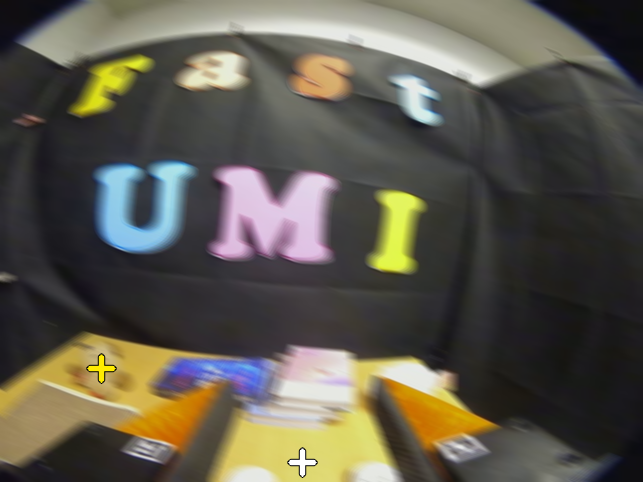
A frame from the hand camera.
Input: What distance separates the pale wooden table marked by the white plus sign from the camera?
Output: 338 millimetres
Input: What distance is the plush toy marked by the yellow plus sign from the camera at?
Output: 440 millimetres
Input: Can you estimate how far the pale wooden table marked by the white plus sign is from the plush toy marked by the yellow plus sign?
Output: 530 millimetres
